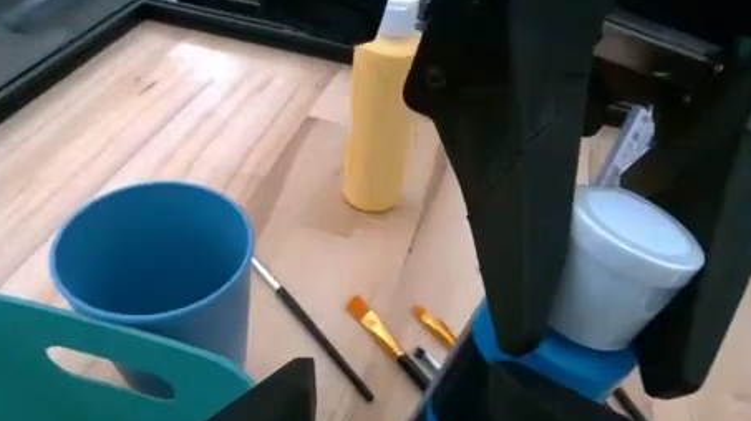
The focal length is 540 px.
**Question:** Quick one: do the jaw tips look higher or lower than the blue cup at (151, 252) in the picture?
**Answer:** lower

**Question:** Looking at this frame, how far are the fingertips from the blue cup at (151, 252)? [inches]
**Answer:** roughly 8.1 in

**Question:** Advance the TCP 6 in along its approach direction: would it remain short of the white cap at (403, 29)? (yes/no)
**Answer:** yes

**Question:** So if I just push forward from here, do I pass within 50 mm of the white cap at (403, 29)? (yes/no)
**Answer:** no

